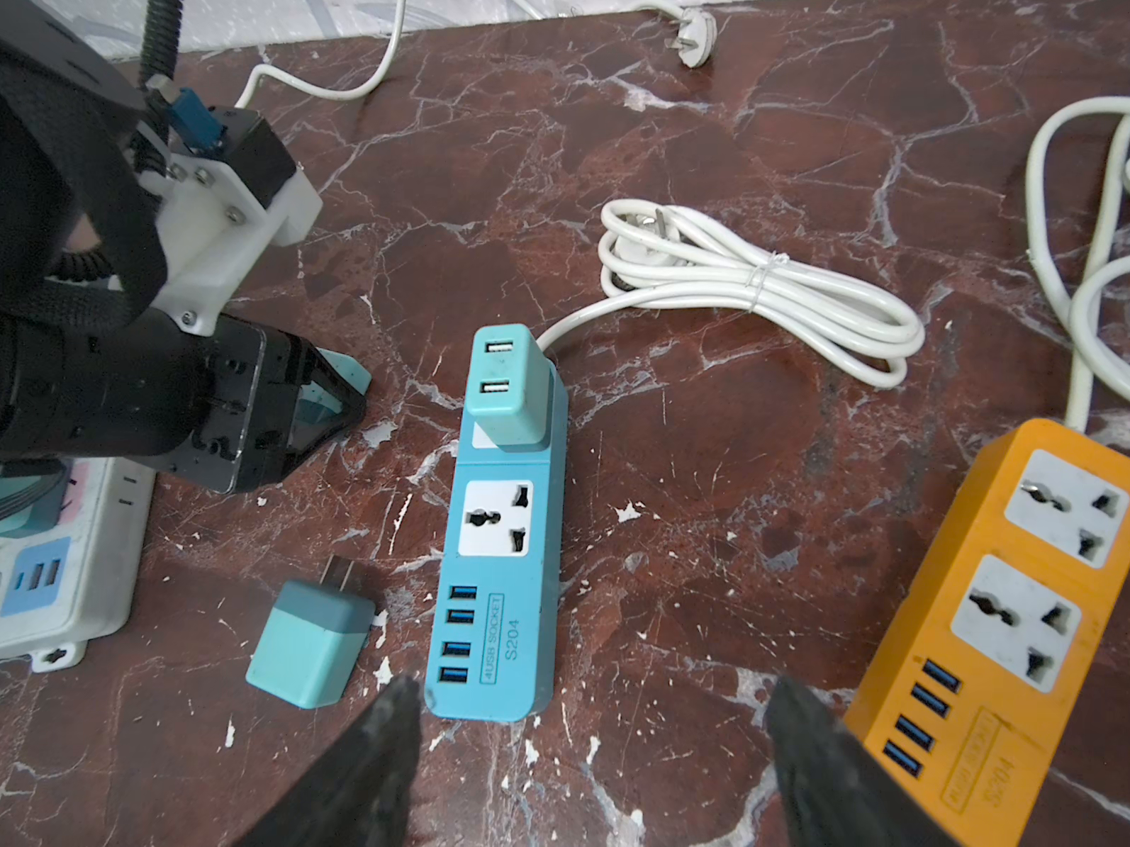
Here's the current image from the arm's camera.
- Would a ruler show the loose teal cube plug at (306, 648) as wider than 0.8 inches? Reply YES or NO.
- YES.
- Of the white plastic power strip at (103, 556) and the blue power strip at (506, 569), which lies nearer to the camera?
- The blue power strip.
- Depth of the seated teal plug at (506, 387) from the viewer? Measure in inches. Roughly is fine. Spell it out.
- Eight inches.
